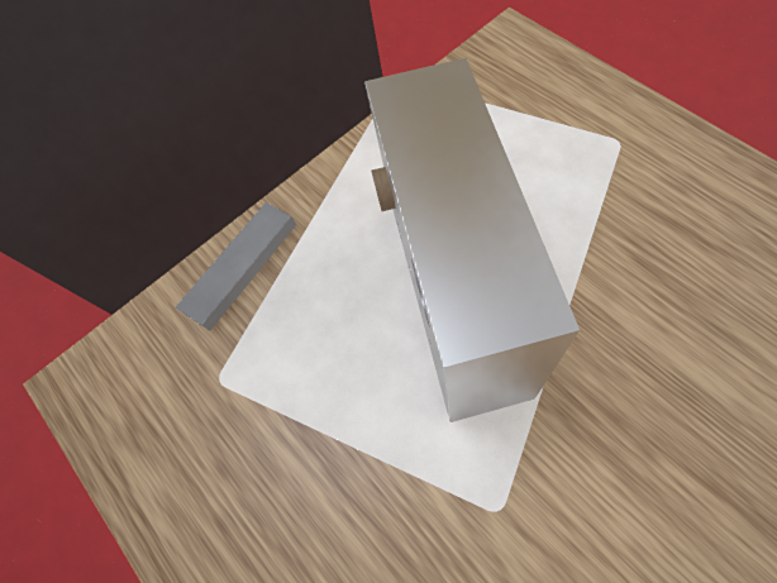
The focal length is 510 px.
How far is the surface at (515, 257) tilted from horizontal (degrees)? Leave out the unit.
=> 0
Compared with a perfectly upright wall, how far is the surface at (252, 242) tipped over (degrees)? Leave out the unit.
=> 90
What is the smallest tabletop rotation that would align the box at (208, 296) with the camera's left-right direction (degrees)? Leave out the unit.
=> 57
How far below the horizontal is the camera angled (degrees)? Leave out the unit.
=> 66
